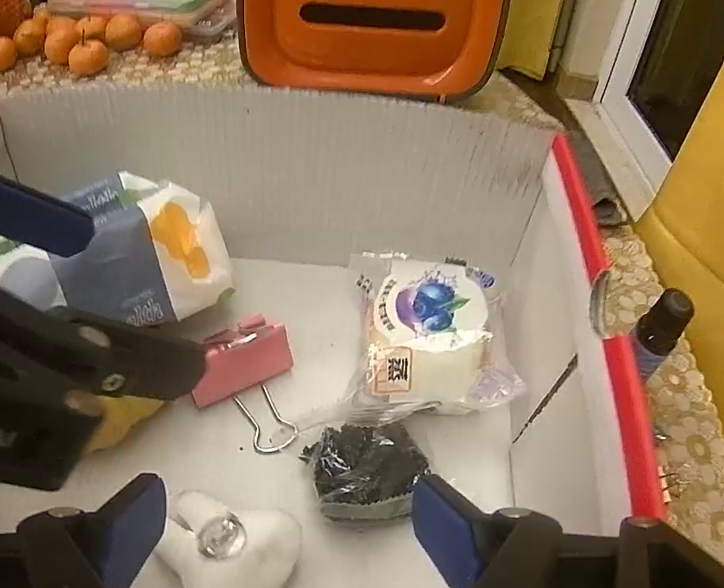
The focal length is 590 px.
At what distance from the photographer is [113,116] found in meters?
0.256

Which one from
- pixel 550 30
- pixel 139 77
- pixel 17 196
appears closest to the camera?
pixel 17 196

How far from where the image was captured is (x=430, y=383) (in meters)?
0.239

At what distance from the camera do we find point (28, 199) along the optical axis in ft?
0.537

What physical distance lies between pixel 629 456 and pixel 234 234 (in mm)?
228

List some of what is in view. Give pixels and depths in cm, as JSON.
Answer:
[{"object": "blueberry snack pack", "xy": [424, 322], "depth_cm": 25.2}, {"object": "tissue pack", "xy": [147, 251], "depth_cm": 24.3}, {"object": "pink binder clip", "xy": [246, 358], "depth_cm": 26.3}, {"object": "small dark bottle", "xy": [658, 326], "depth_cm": 26.9}]

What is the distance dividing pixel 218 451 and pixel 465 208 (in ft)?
0.545

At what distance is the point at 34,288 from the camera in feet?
0.708

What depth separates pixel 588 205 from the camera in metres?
0.225

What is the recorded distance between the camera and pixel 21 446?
0.291ft

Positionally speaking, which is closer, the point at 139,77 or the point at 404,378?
the point at 404,378

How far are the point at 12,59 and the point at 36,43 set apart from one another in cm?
3.1

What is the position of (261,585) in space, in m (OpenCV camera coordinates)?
(-0.036, 0.108, 0.198)

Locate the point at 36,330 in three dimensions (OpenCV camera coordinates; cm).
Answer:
(-6.3, 0.6, 10.2)

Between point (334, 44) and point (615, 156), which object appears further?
point (615, 156)

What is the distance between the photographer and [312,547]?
22.8 cm

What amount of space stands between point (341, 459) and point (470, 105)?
0.338 m

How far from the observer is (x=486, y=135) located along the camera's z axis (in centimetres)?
26.0
